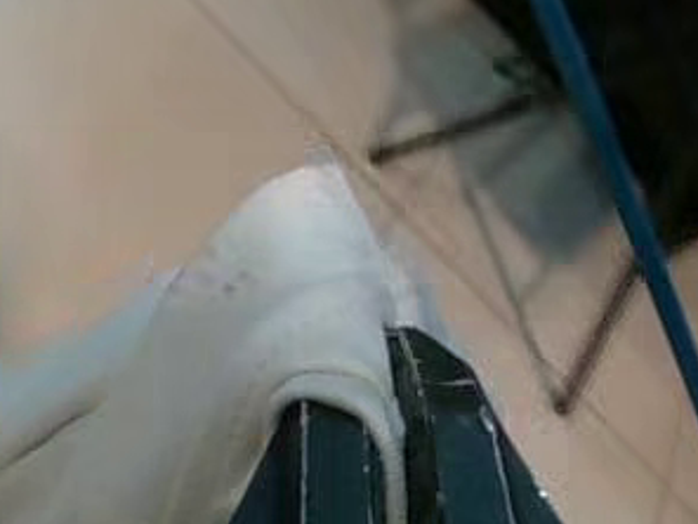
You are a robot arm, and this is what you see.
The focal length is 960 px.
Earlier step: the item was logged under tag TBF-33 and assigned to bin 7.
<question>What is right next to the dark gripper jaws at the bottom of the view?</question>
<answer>A piece of whitish fabric is next to the jaws, partly draped around them.</answer>
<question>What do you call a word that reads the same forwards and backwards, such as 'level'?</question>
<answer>A palindrome</answer>
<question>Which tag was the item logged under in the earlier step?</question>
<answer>The item was logged under tag TBF-33.</answer>
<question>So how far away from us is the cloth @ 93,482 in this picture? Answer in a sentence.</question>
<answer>Looking through the camera, the cloth @ 93,482 is about 11.9 cm away.</answer>
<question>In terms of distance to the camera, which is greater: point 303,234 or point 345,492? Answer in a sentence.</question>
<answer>In terms of distance to the camera, between point 303,234 and point 345,492 the larger belongs to point 303,234.</answer>
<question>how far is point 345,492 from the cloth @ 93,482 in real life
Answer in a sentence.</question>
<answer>The real-world distance between the cloth @ 93,482 and point 345,492 is approximately 5.2 cm.</answer>
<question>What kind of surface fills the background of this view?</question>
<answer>The background is a beige floor with thin lines like tile joints.</answer>
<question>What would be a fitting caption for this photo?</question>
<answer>A blurry wrist-camera view of a gripper with pale fabric over a tiled floor.</answer>
